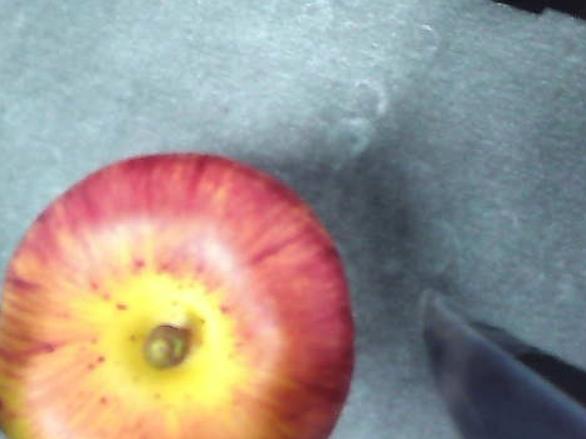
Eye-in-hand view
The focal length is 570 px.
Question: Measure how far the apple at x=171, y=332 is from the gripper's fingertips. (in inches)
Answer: Approx. 1.6 inches.

